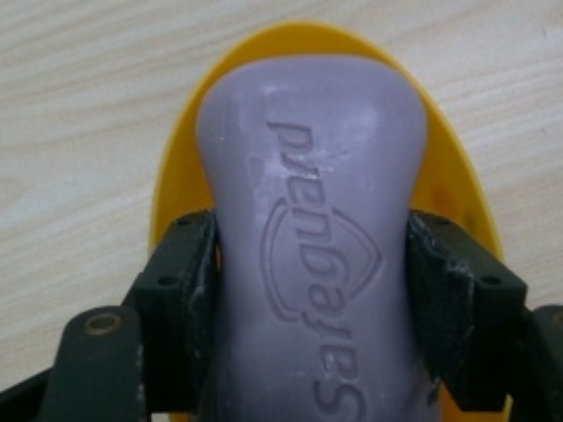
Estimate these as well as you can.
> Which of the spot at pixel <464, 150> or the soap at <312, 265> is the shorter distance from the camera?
The soap at <312, 265>, I think.
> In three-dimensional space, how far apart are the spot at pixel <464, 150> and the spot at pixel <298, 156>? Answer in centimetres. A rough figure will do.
Around 10 centimetres, point to point.
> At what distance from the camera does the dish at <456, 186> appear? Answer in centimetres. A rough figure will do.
The camera is 16 centimetres from the dish at <456, 186>.
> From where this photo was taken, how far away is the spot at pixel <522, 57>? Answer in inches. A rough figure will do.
It's 6 inches away.
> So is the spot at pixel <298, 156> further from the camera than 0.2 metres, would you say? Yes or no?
No.
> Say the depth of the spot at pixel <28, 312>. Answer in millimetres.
Around 154 millimetres.
